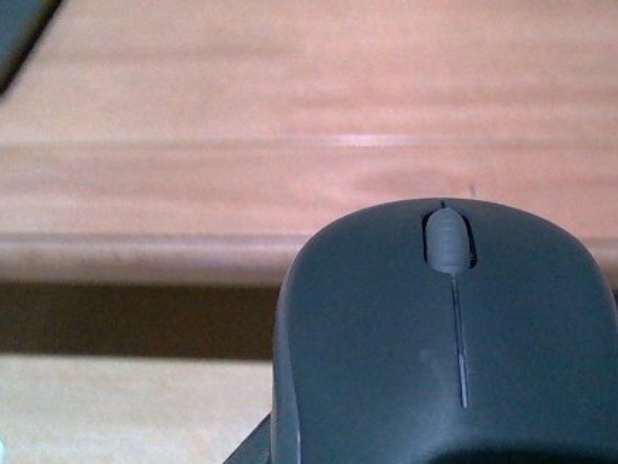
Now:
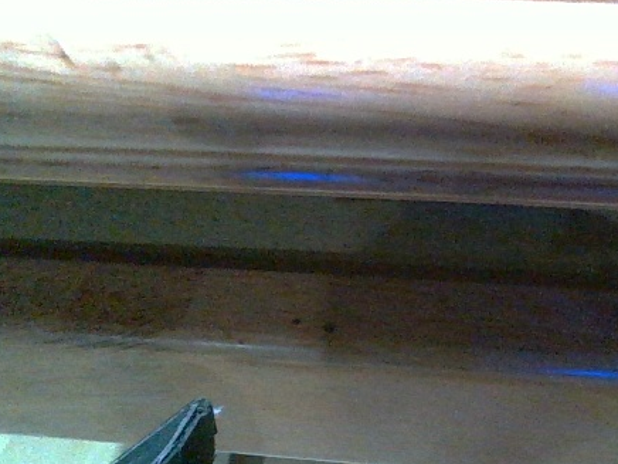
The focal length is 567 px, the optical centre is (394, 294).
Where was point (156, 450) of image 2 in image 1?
on the gripper
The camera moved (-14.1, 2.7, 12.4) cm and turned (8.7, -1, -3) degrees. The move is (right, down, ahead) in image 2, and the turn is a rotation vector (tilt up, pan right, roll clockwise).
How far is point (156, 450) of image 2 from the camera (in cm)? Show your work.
Same point in image 1: it moves with the camera, so can't triangulate
Depth ~ 8.4 cm
